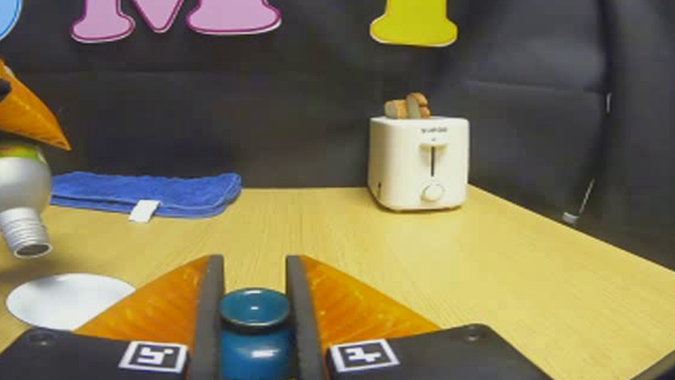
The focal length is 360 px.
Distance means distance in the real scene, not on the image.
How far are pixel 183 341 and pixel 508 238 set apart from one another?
16.63 inches

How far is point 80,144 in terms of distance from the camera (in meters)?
0.553

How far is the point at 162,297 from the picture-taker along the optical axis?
0.103 metres

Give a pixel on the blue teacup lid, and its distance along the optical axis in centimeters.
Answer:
[254,336], 10.2 centimeters

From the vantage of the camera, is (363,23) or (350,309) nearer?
(350,309)

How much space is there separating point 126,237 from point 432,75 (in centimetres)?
58.6

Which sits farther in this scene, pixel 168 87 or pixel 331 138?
pixel 331 138

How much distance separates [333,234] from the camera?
0.445 m

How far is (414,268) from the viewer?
13.59 inches

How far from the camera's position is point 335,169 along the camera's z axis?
0.677 metres

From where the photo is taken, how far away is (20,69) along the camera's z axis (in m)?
0.446

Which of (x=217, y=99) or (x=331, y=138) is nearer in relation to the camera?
(x=217, y=99)

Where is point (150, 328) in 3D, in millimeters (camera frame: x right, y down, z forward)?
(-48, 46, 83)

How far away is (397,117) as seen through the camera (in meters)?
0.583

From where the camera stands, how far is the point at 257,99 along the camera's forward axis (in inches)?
23.16

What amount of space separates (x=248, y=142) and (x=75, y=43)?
15.28 inches

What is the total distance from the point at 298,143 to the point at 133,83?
1.048 ft

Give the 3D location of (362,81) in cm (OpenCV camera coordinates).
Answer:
(4.9, -21.1, 60.9)
